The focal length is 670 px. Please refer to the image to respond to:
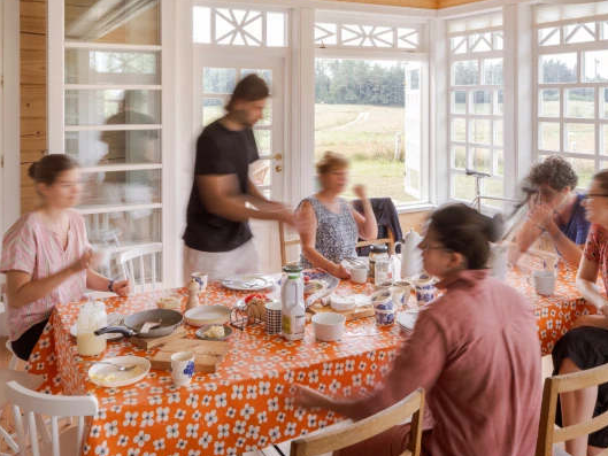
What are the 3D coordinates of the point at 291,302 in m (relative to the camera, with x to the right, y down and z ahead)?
(-0.04, 0.24, 2.14)

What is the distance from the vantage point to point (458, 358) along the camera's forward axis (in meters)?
1.61

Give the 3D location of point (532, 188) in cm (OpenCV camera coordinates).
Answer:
(109, -19, 319)

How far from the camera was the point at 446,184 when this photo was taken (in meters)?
6.19

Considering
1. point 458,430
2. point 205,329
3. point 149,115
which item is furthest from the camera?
point 149,115

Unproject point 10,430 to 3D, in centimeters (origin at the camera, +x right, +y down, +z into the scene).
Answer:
(-136, 94, 318)

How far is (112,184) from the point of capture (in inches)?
172

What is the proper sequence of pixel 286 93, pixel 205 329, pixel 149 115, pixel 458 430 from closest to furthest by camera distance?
pixel 458 430 < pixel 205 329 < pixel 149 115 < pixel 286 93

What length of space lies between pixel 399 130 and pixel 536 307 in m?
3.84

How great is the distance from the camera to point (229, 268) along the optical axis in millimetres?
2934

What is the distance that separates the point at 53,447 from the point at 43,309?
0.90 m

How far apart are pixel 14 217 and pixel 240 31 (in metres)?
2.17

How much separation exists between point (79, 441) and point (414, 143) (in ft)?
16.3

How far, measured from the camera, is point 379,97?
19.7 feet

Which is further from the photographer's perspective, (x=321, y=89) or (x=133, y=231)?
(x=321, y=89)

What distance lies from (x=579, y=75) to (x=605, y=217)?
2.71m

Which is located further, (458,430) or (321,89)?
(321,89)

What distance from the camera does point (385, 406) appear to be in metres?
1.63

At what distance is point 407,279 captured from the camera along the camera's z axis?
2.84 metres

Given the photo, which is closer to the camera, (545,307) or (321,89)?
(545,307)

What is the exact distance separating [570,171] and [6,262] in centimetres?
243

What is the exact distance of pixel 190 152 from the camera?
194 inches

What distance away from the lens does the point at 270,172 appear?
5430mm
